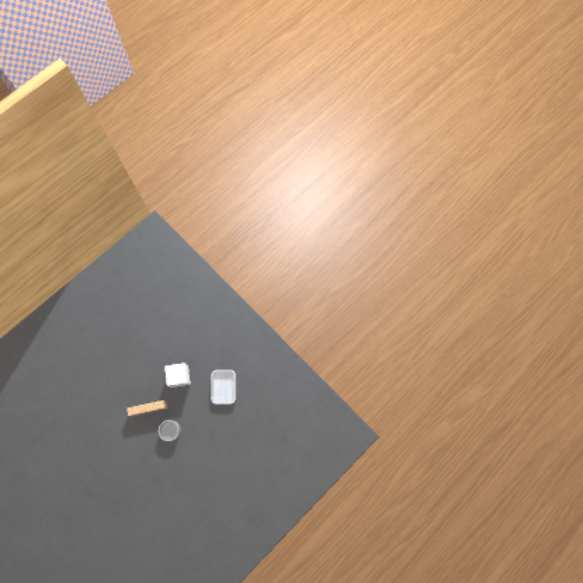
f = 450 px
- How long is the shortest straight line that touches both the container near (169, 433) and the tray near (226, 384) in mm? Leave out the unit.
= 85
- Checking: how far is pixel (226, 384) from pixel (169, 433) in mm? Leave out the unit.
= 158
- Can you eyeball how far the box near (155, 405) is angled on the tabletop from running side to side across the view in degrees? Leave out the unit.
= 13
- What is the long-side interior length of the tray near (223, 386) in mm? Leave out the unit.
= 66
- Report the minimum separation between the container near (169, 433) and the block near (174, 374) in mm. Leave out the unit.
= 70
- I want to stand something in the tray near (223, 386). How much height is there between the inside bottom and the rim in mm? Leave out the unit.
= 10
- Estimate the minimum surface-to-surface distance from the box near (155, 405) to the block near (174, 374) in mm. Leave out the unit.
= 30
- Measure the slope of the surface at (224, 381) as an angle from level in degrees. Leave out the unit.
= 0
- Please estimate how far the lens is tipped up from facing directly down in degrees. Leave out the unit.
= 18
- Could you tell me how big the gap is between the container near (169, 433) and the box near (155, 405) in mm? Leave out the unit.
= 26
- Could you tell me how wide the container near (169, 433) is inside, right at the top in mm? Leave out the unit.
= 39
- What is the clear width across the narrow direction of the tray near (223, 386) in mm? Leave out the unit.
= 45
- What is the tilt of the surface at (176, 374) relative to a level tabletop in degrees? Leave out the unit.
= 0
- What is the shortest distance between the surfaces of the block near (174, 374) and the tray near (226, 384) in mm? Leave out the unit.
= 47
